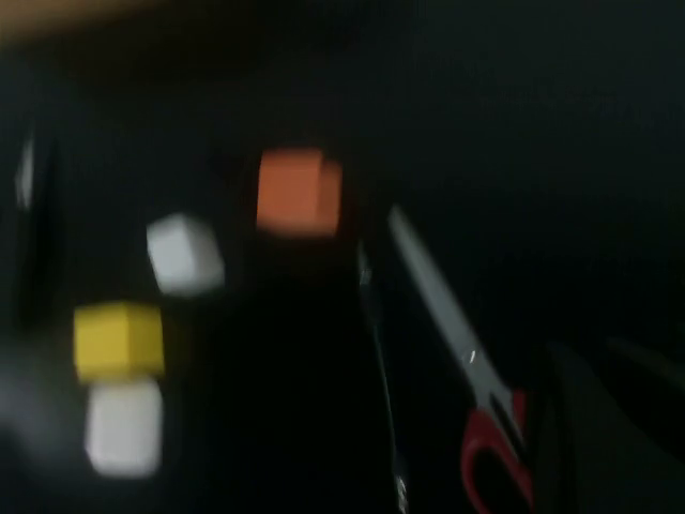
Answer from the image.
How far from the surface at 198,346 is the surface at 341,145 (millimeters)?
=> About 143 mm
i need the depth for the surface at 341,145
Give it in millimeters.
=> About 368 mm
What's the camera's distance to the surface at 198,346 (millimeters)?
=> About 373 mm
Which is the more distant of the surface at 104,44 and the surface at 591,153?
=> The surface at 104,44
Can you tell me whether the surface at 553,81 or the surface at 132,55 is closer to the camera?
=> The surface at 553,81
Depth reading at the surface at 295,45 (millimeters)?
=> About 386 mm
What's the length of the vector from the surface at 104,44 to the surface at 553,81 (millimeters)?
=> About 283 mm
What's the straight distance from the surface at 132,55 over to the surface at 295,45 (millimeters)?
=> About 112 mm
